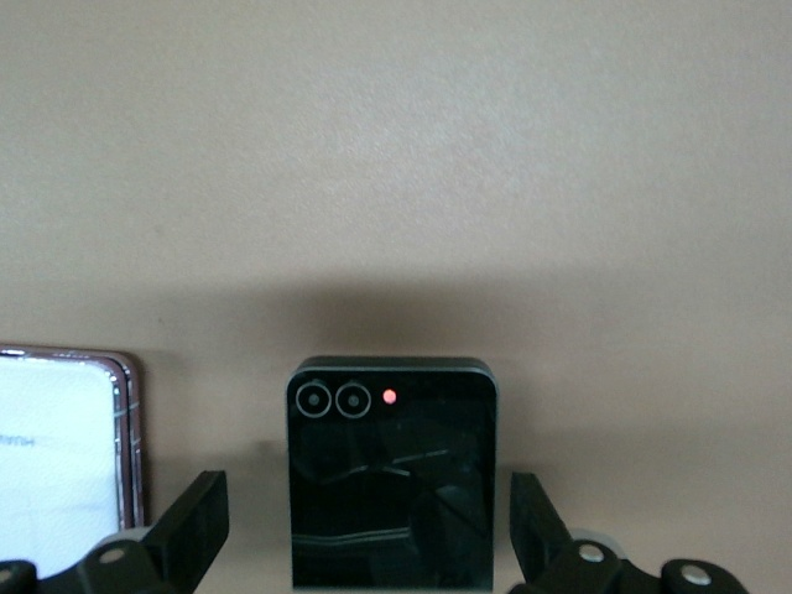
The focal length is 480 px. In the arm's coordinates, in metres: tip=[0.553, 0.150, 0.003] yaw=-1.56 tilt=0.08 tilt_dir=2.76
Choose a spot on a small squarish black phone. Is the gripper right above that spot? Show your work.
Small squarish black phone: at (392, 477)
Spot straight below the gripper: (369, 483)
Gap right in the image ≈ 0.008 m
Gap up in the image ≈ 0.006 m
Image right, in the arm's axes = (cos(yaw), sin(yaw)) = (cos(-1.56), sin(-1.56)) = (0.011, -1.000)
Image up, in the arm's axes = (-sin(yaw), cos(yaw)) = (1.000, 0.011)
Move = gap right * image right + gap up * image up = 0.008 * (0.011, -1.000) + 0.006 * (1.000, 0.011) = (0.006, -0.008) m
Target = tip + move = (0.553, 0.150) + (0.006, -0.008) = (0.559, 0.142) m
Distance to move = sqrt(0.006^2 + (-0.008)^2) = 0.010 m
Lined up (within 0.02 m)? 0.010 < 0.02, so yes
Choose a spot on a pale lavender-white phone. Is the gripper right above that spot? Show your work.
Pale lavender-white phone: at (62, 446)
Spot straight below the gripper: (369, 483)
Gap right in the image ≈ -0.105 m
Gap up in the image ≈ 0.015 m
Image right, in the arm's axes = (cos(yaw), sin(yaw)) = (cos(-1.56), sin(-1.56)) = (0.011, -1.000)
Image up, in the arm's axes = (-sin(yaw), cos(yaw)) = (1.000, 0.011)
Move = gap right * image right + gap up * image up = -0.105 * (0.011, -1.000) + 0.015 * (1.000, 0.011) = (0.014, 0.105) m
Target = tip + move = (0.553, 0.150) + (0.014, 0.105) = (0.567, 0.255) m
Distance to move = sqrt(0.014^2 + 0.105^2) = 0.106 m
Lined up (within 0.02 m)? 0.106 >= 0.02, so no
